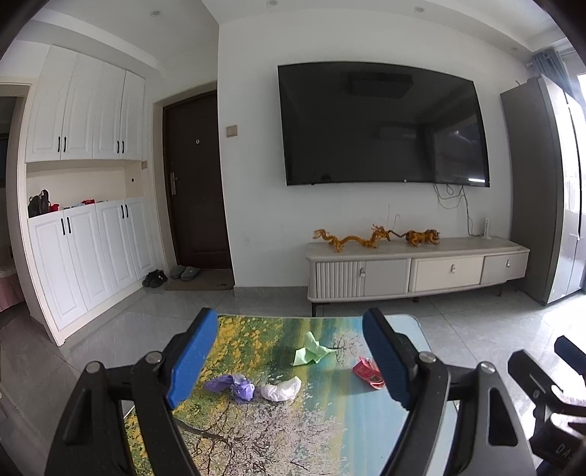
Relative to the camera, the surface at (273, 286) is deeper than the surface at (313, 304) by 30 cm.
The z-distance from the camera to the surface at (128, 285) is 183 cm.
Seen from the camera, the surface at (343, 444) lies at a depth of 23 cm.
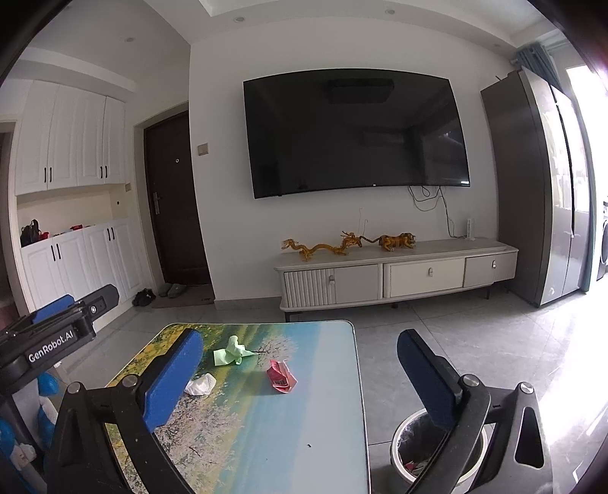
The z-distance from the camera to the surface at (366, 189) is 148 cm.
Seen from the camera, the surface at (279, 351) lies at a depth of 51 cm.
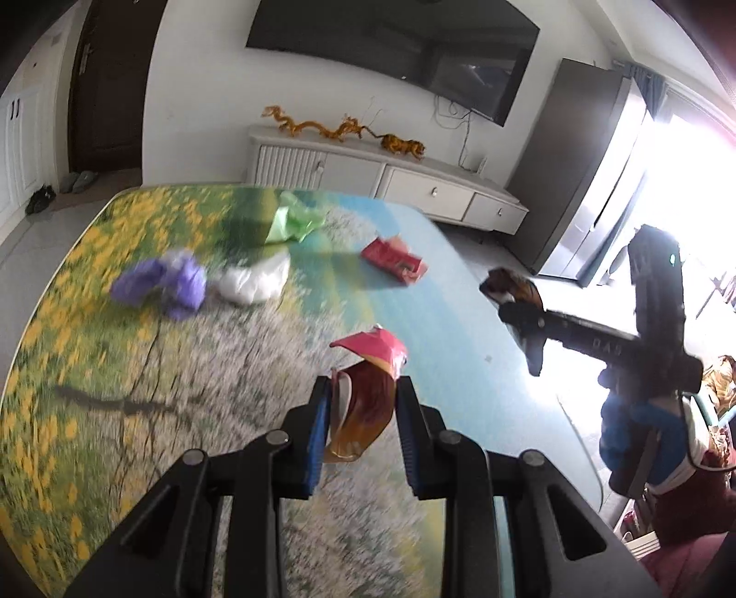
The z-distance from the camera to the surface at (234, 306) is 24 cm.
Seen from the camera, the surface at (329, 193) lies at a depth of 47 cm.
